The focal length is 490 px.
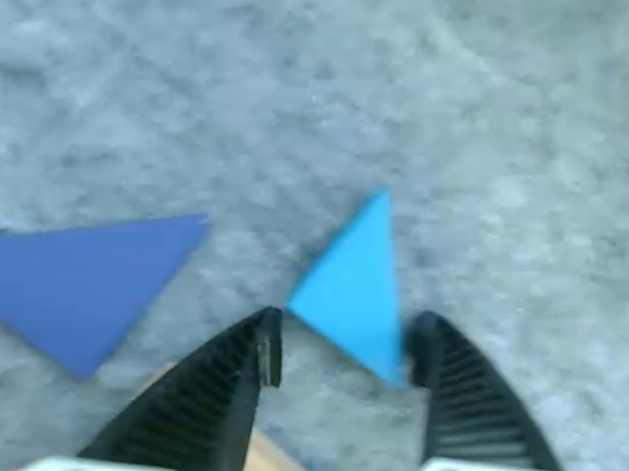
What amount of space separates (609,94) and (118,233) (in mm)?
115

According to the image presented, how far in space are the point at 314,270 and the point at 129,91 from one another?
0.057m

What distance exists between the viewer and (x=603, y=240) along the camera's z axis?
0.385 ft

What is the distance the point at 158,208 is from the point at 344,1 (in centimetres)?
6.3

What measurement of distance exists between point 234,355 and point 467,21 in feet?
0.293

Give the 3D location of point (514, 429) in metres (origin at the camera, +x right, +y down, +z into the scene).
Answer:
(0.034, 0.033, 0.085)

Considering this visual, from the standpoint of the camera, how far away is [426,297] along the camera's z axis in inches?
4.64

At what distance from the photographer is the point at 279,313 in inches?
4.53

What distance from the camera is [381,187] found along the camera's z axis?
0.114 m

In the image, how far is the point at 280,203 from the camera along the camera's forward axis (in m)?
0.114

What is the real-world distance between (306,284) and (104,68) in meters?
0.065

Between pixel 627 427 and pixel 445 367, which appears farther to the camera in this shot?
pixel 627 427

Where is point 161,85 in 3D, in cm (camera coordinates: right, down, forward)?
(-3.4, -3.4, 10.9)

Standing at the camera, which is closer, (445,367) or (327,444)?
(445,367)

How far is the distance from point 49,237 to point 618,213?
0.130 meters

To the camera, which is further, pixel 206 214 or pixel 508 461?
pixel 206 214

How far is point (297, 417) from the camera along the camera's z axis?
121 millimetres

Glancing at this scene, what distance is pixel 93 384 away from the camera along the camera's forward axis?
0.389ft

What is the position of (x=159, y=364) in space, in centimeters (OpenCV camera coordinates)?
(-3.7, 3.1, 11.8)

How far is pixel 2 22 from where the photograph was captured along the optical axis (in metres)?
0.106

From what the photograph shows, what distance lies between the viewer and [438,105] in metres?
0.112
